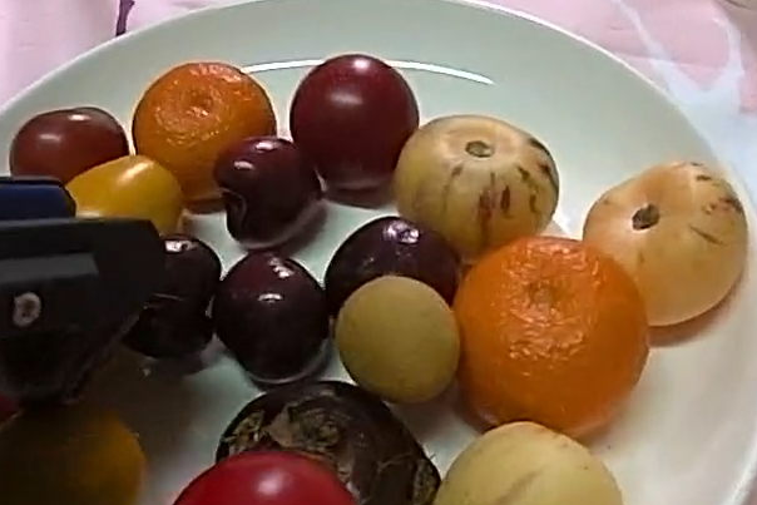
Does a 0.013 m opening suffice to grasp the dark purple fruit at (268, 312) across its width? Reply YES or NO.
NO
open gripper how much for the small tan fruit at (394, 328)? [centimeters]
about 2.6 cm
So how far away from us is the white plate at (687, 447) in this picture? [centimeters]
about 15.5 cm
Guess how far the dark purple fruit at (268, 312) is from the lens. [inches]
about 7.3 in
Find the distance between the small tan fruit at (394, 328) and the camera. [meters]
about 0.156 m
